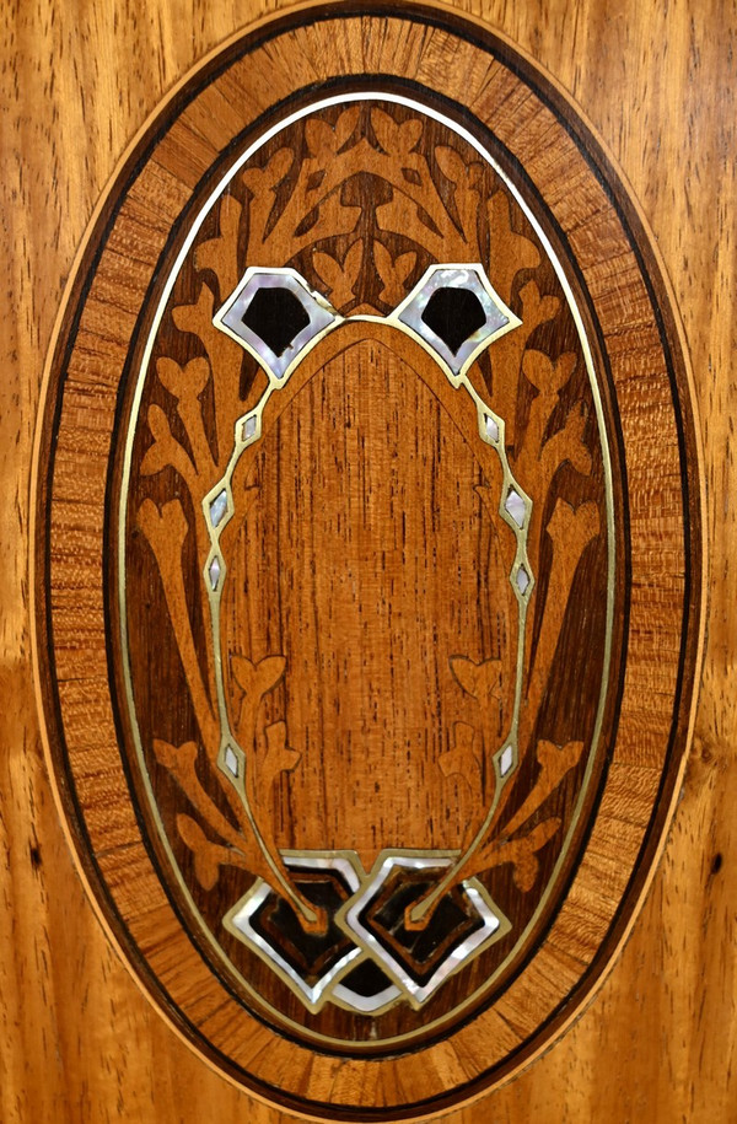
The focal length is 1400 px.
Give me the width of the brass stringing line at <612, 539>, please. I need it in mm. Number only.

108

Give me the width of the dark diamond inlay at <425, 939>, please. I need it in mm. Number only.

23

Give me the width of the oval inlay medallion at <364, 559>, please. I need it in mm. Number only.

149

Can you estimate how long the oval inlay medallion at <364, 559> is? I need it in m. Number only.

0.246

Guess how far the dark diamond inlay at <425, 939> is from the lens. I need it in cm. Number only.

31.9

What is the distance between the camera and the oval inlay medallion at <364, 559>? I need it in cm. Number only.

31.5

